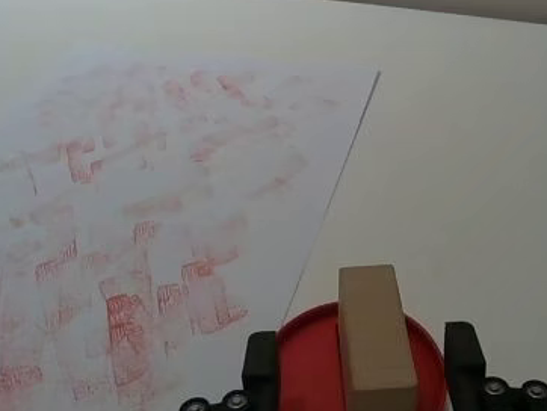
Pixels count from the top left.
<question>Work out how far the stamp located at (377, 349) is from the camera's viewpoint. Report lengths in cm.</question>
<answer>Somewhere near 16.9 cm.</answer>
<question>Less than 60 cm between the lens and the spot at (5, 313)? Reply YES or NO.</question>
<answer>YES</answer>
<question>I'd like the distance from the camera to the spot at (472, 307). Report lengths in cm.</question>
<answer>Around 22.9 cm.</answer>
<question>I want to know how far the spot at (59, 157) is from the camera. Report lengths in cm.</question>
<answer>Maybe 33.1 cm.</answer>
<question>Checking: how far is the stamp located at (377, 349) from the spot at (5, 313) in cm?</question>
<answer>About 15.9 cm.</answer>
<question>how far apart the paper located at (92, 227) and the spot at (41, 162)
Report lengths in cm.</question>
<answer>Roughly 6.6 cm.</answer>
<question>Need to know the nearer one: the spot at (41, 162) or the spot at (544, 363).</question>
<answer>The spot at (544, 363) is nearer.</answer>
